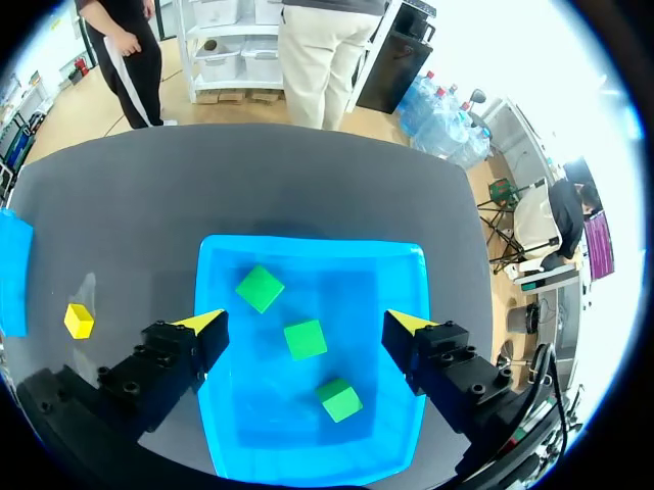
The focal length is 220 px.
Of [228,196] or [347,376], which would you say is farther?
[228,196]

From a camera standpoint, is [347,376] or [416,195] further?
[416,195]

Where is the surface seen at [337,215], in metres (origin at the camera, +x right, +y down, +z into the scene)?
(0.026, -0.025, 0.234)

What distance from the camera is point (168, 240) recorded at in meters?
0.192

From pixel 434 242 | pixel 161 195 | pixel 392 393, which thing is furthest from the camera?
pixel 434 242

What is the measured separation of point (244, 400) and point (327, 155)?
290 millimetres

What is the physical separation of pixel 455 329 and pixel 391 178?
9.11 inches

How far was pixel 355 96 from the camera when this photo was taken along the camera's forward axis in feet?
3.769

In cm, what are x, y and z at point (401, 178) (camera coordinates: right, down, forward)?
(11.8, -8.2, 26.8)

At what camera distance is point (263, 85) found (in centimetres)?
105.5

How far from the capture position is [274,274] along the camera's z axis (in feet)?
0.649

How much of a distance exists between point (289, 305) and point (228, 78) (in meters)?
1.403

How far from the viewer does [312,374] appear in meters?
0.178

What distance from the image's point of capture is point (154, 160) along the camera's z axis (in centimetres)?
21.3

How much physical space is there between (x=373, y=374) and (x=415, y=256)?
13.1cm

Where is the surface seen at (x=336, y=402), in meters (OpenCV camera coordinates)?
(0.019, 0.140, 0.144)

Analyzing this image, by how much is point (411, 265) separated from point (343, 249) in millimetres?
62

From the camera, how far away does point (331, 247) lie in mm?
145

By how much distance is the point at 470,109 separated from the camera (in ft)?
3.401

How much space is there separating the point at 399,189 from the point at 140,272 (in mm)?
325

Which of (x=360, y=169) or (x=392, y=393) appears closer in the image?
(x=392, y=393)

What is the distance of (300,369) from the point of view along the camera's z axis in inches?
6.99

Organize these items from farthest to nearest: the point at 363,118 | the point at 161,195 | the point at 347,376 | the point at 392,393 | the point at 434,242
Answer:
the point at 363,118
the point at 434,242
the point at 161,195
the point at 347,376
the point at 392,393
